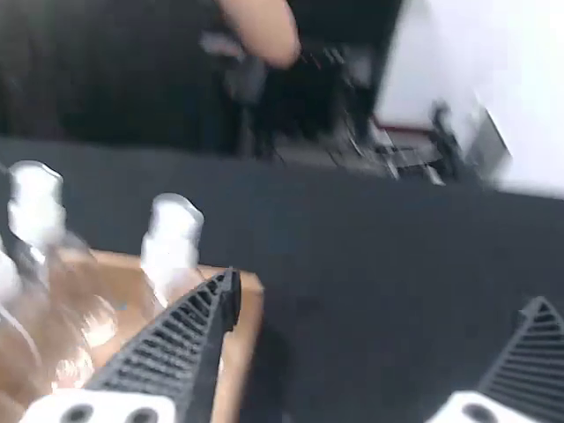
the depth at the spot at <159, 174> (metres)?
Its depth is about 0.406 meters.
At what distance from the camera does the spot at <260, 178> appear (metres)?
It's 0.400 meters away.
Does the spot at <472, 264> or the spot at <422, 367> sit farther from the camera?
That's the spot at <472, 264>.
